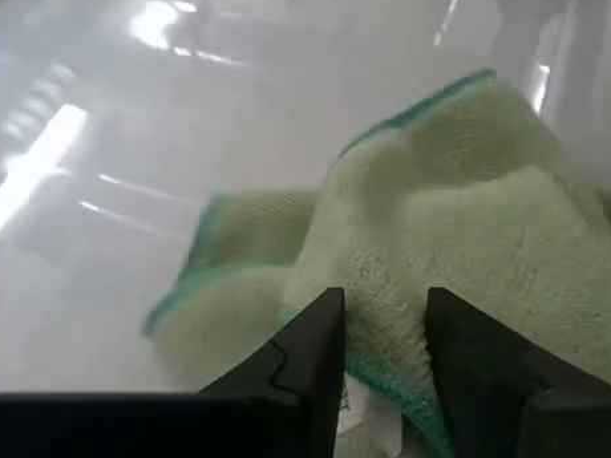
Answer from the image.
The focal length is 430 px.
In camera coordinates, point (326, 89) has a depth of 23 centimeters.
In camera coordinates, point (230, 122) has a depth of 23 centimeters.
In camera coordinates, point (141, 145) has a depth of 24 centimeters.
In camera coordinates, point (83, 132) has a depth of 25 centimeters.
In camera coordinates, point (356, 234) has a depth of 12 centimeters.
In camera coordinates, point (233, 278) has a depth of 17 centimeters.
